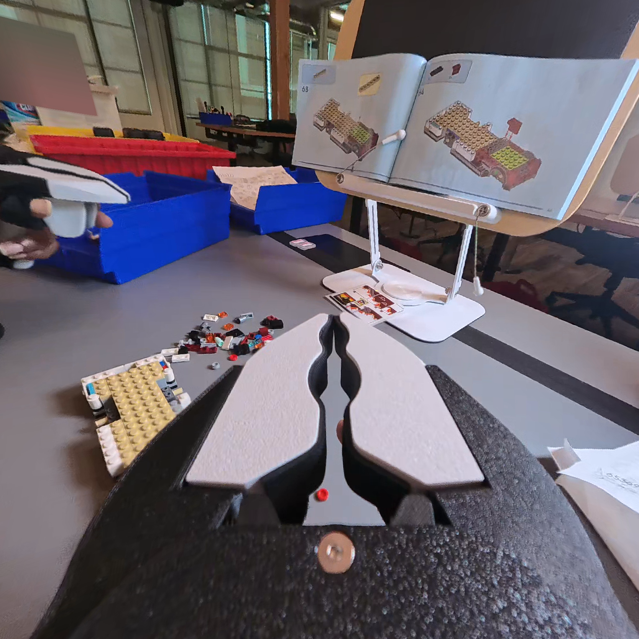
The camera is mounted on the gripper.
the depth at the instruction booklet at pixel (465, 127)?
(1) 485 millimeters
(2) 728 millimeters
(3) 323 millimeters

(3) 323 millimeters

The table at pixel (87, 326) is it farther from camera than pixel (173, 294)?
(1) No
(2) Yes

(1) No

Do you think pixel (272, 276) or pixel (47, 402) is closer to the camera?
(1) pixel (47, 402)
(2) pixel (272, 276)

(1) pixel (47, 402)

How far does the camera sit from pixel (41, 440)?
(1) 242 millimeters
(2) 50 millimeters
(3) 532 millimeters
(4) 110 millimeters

(1) 242 millimeters

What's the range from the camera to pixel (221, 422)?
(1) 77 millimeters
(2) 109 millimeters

(1) 77 millimeters

